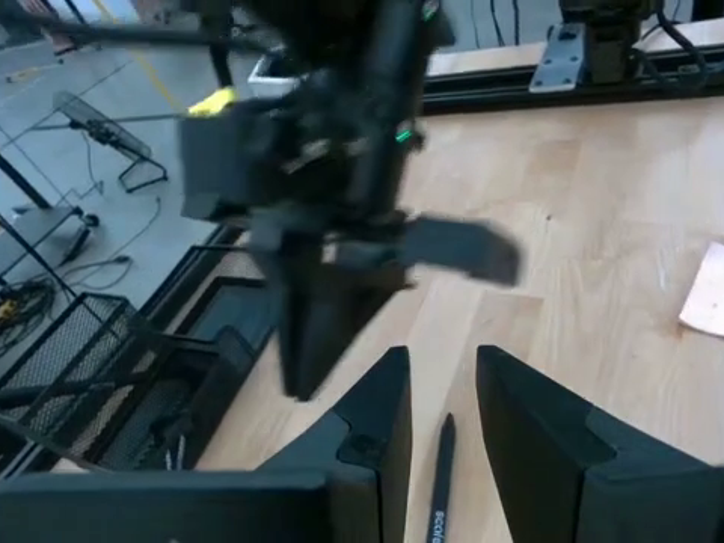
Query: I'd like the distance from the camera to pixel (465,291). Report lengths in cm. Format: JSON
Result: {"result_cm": 39.6}
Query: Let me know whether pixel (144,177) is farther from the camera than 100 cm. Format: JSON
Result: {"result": true}
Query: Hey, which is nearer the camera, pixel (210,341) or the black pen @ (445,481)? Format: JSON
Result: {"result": "black pen @ (445,481)"}
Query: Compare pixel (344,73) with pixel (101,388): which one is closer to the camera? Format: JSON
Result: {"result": "pixel (344,73)"}
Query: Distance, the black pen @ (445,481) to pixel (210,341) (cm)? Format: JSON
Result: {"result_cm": 20.5}
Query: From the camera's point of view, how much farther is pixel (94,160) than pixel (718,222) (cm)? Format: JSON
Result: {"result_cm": 309.2}
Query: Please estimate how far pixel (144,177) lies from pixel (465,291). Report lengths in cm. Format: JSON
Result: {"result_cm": 299.0}
